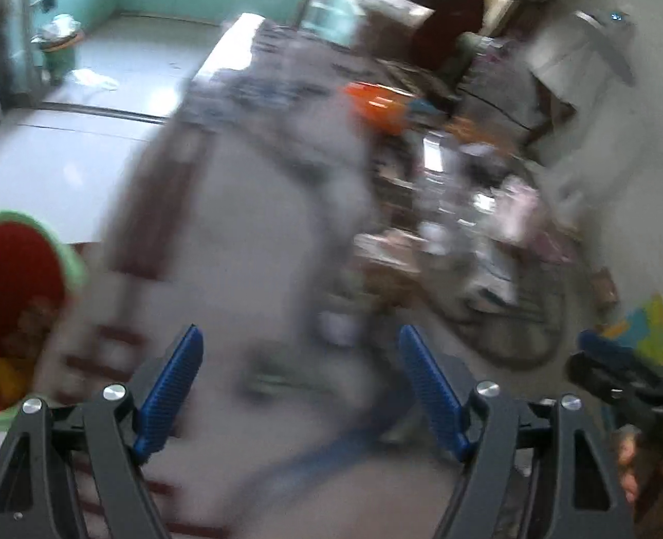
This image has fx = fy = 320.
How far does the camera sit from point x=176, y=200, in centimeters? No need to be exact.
24 cm
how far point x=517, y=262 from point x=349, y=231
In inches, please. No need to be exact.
12 in
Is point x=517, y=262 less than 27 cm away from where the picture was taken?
Nope
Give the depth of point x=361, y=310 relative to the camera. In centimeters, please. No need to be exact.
27 cm
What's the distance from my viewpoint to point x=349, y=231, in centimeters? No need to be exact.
31 cm
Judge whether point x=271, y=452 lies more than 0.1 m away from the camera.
Yep
